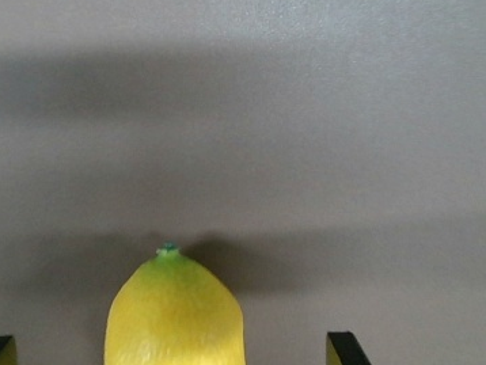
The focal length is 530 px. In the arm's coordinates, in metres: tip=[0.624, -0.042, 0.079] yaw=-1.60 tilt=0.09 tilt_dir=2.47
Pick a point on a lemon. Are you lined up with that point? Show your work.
Lemon: pixel (175, 358)
Going straight down, the gripper lands at: (186, 276)
Error right in the picture ~ -0.002 m
Error up in the picture ~ -0.022 m
Picture right, in the arm's axes = (cos(yaw), sin(yaw)) = (cos(-1.60), sin(-1.60)) = (-0.029, -1.000)
Picture up, in the arm's axes = (-sin(yaw), cos(yaw)) = (1.000, -0.029)
Move = error right * picture right + error up * picture up = -0.002 * (-0.029, -1.000) + (-0.022) * (1.000, -0.029) = (-0.022, 0.003) m
New position = tip + move = (0.624, -0.042) + (-0.022, 0.003) = (0.602, -0.039) m
Distance to move = sqrt((-0.022)**2 + 0.003**2) = 0.022 m
Lined up (within 0.02 m)? 0.022 >= 0.02, so no
